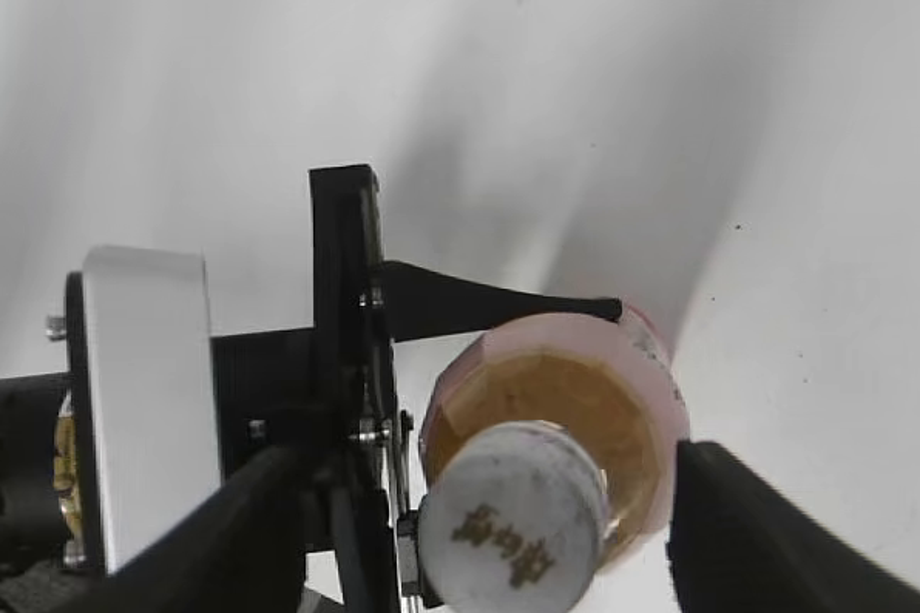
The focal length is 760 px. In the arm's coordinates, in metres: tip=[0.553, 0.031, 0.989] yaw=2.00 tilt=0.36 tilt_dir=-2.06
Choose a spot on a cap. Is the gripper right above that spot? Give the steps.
Cap: pixel (516, 527)
Spot straight below the gripper: (490, 501)
Offset right in the image ≈ 0.005 m
Offset up in the image ≈ -0.002 m
Image right, in the arm's axes = (cos(yaw), sin(yaw)) = (cos(2.00), sin(2.00)) = (-0.416, 0.909)
Image up, in the arm's axes = (-sin(yaw), cos(yaw)) = (-0.909, -0.416)
Move = offset right * image right + offset up * image up = 0.005 * (-0.416, 0.909) + (-0.002) * (-0.909, -0.416) = (0.000, 0.005) m
New position = tip + move = (0.553, 0.031) + (0.000, 0.005) = (0.553, 0.036) m
Distance to move = sqrt(0.000^2 + 0.005^2) = 0.005 m
Lined up (within 0.02 m)? 0.005 < 0.02, so yes
